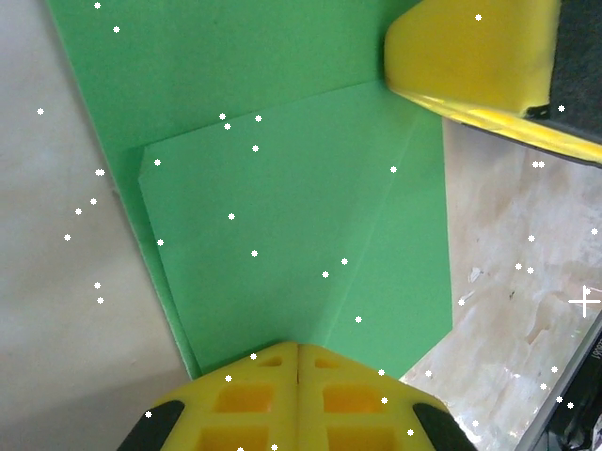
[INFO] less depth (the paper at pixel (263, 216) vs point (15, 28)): point (15, 28)
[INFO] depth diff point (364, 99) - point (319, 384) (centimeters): 2
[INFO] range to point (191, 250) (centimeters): 7
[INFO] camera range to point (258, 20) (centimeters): 7
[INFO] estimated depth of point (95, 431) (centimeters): 7
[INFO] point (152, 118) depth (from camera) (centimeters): 6
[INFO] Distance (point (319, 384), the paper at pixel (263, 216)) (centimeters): 4
